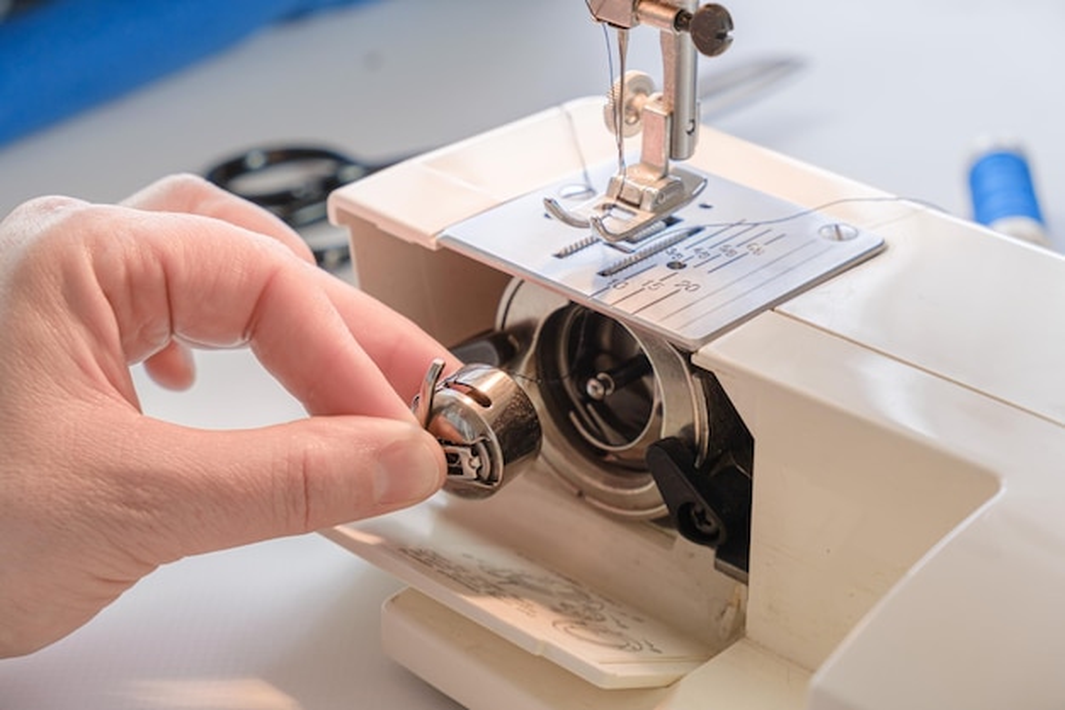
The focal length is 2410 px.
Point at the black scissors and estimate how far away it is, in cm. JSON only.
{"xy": [291, 179], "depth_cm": 58.7}
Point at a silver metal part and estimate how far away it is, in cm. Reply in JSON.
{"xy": [674, 261], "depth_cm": 41.4}
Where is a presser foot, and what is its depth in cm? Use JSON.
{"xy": [632, 205], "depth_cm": 42.2}
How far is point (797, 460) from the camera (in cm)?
38.4
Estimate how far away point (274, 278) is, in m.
0.410
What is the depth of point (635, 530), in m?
0.435
